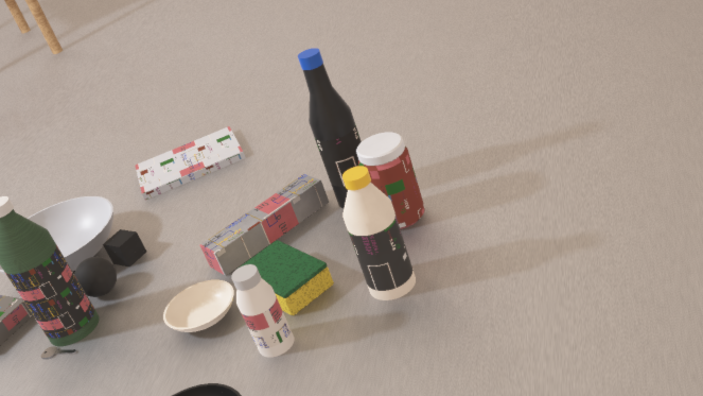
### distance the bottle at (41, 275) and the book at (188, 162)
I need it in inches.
17 inches

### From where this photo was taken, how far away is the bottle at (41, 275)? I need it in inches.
42 inches

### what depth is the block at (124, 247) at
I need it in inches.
48 inches

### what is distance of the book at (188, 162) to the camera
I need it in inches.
57 inches

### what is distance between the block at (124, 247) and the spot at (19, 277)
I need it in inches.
8 inches

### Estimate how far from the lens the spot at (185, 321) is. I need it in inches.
42 inches

